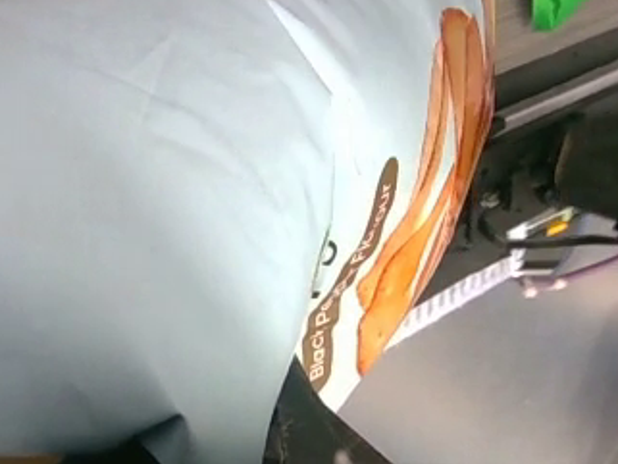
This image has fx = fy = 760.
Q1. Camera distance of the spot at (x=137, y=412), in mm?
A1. 86mm

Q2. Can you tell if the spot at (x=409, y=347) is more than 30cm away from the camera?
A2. yes

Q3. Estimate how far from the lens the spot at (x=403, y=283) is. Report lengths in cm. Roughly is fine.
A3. 18cm

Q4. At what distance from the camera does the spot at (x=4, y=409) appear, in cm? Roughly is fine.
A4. 8cm

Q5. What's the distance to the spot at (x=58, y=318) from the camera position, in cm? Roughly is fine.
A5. 8cm

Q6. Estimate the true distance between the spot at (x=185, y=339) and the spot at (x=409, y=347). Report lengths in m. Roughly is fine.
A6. 0.45m

